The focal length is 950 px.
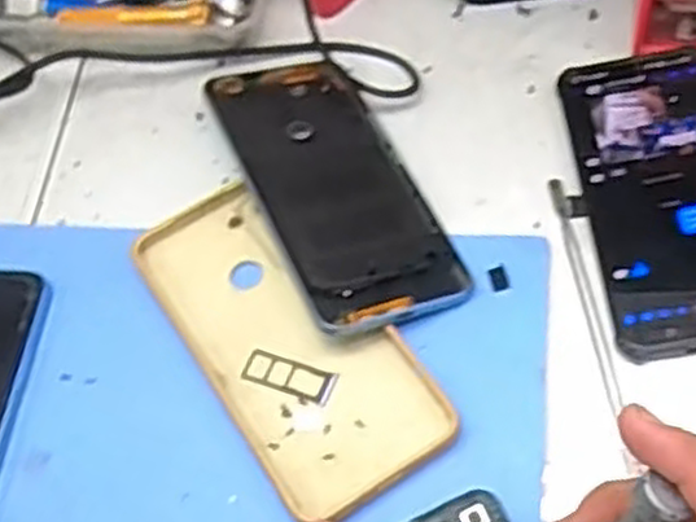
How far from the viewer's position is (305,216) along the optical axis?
44.3 cm

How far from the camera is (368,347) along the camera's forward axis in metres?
0.42

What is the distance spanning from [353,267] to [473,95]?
0.429 feet

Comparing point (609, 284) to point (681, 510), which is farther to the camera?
point (609, 284)

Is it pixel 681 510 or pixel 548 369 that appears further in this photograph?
pixel 548 369

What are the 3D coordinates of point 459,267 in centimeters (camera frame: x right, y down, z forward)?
(5.2, 0.3, 43.3)

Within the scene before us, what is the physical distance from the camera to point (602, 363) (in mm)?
403

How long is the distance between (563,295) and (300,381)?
4.88 inches

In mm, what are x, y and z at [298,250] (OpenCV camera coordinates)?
(-21, -4, 430)

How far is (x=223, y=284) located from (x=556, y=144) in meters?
0.18

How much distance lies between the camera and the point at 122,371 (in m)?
0.44

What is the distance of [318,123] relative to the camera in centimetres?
49.2

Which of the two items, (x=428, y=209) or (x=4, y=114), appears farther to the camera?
(x=4, y=114)

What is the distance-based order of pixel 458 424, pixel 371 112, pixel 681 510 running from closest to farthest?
pixel 681 510, pixel 458 424, pixel 371 112

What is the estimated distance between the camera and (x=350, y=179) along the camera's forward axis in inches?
18.26

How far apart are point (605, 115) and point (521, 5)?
3.75 inches

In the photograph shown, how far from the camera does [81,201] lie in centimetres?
50.0

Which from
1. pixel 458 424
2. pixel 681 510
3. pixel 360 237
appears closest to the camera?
pixel 681 510

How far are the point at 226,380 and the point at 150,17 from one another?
204 mm

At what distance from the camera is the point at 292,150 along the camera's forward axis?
473 mm

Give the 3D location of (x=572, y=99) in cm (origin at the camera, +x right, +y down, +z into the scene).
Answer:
(11.4, -8.2, 47.9)

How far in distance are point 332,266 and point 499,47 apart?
0.17 metres

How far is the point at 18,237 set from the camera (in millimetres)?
490
